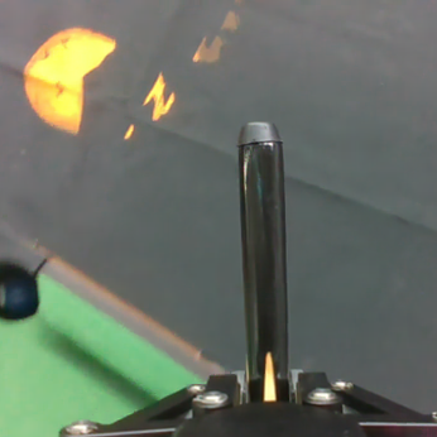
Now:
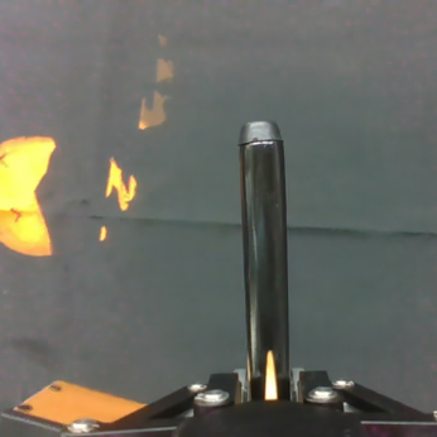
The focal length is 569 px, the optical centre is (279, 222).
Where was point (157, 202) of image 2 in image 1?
[185, 122]
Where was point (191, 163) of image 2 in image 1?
[226, 100]
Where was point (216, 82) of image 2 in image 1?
[271, 44]
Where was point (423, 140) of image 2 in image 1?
[434, 148]
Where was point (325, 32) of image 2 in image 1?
[375, 36]
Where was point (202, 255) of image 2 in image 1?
[208, 180]
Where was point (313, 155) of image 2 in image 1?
[335, 129]
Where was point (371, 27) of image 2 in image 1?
[416, 45]
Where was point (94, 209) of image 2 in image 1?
[129, 109]
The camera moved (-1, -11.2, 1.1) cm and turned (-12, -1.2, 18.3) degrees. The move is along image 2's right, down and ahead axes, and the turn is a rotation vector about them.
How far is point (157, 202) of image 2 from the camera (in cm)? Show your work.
Same point in image 1: (185, 122)
Lens distortion: small
Corrected for the turn = (185, 122) rotated by (12, 1.2, -18.3) degrees = (145, 31)
Shift in y = 31 - 202 = -171 px
Pixels from centre = 31 - 222 = -191 px
Depth = (focal length · move down - pixels from centre · move ahead) / shift = (569 · (-11.2) - (-191) · 1.1) / (-171) = (-6372.8 - (-210.1)) / (-171) = -6162.7 / (-171) = 36.0 cm
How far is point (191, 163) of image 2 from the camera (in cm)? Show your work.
Same point in image 1: (226, 100)
Lens distortion: small
Corrected for the turn = (226, 100) rotated by (12, 1.2, -18.3) degrees = (177, -7)
Shift in y = -7 - 163 = -170 px
Pixels from centre = -7 - 222 = -229 px
Depth = (focal length · move down - pixels from centre · move ahead) / shift = (569 · (-11.2) - (-229) · 1.1) / (-170) = (-6372.8 - (-251.9)) / (-170) = -6120.9 / (-170) = 36.0 cm
